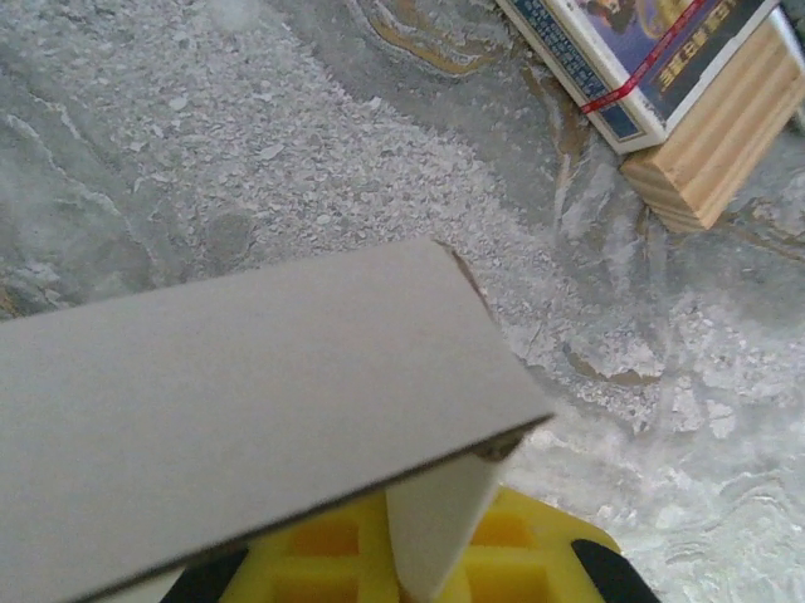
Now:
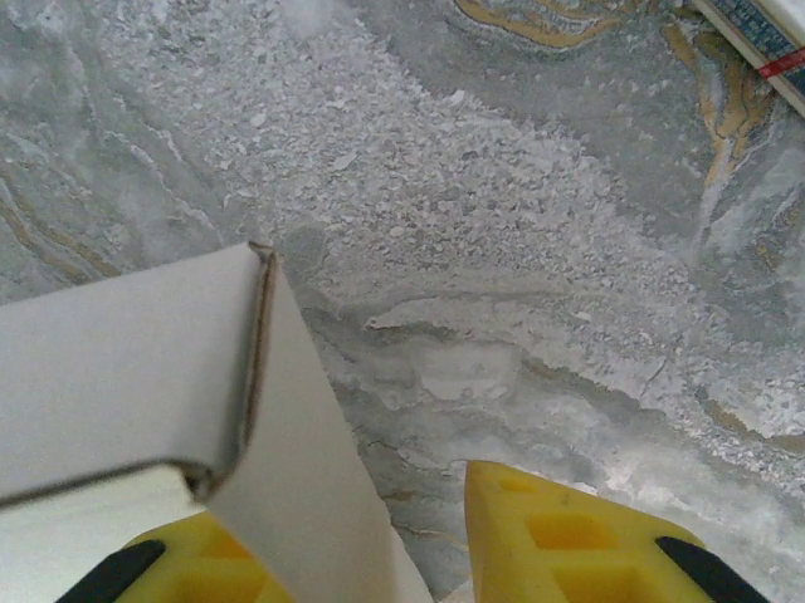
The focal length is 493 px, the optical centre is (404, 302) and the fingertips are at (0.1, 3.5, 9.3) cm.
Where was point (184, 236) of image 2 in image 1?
[79, 223]
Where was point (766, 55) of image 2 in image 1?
[588, 96]
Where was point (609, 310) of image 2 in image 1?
[500, 285]
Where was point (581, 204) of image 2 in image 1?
[475, 198]
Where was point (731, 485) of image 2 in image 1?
[590, 419]
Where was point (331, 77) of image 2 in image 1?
[258, 71]
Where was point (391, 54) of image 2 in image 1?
[316, 59]
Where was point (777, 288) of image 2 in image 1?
[604, 263]
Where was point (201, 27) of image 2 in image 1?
[112, 1]
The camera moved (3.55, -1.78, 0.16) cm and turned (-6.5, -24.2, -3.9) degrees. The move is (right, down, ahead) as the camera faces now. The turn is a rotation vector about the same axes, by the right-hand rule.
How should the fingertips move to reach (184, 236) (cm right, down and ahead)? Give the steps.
Same point in image 1: (79, 223)
Lens distortion: small
Without the rotation = (79, 223) rotated by (6.5, 24.2, 3.9) degrees = (327, 168)
Shift in x = 327 − 184 = 143 px
Pixels from centre = 327 − 404 = -77 px
Depth = (focal length × move right − pixels from centre × move ahead) ÷ shift = (493 × 3.55 − (-77) × 0.16) ÷ 143 = (1750.15 − (-12.32)) ÷ 143 = 1762.47 ÷ 143 = 12.3 cm
Right of the camera = (x − centre x) × depth ÷ focal length = (184 − 404) × 12.3 ÷ 493 = -5.5 cm
Down from the camera = (y − centre y) × depth ÷ focal length = (236 − 302) × 12.3 ÷ 493 = -1.6 cm
From the fingertips = (right, down, depth) − fingertips = (-5.5, -1.6, 12.3) − (0.1, 3.5, 9.3) = (-5.6, -5.1, 3.0) cm
Between the fingers? no
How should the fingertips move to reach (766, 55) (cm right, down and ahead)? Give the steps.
Same point in image 1: (588, 96)
Lens distortion: small
Without the rotation = (588, 96) rotated by (6.5, 24.2, 3.9) degrees = (944, -32)
Shift in x = 944 − 766 = 178 px
Pixels from centre = 944 − 404 = 540 px
Depth = (focal length × move right − pixels from centre × move ahead) ÷ shift = (493 × 3.55 − 540 × 0.16) ÷ 178 = (1750.15 − 86.4) ÷ 178 = 1663.75 ÷ 178 = 9.3 cm
Right of the camera = (x − centre x) × depth ÷ focal length = (766 − 404) × 9.3 ÷ 493 = 6.8 cm
Down from the camera = (y − centre y) × depth ÷ focal length = (55 − 302) × 9.3 ÷ 493 = -4.7 cm
From the fingertips = (right, down, depth) − fingertips = (6.8, -4.7, 9.3) − (0.1, 3.5, 9.3) = (6.7, -8.2, 0.0) cm
Between the fingers? no
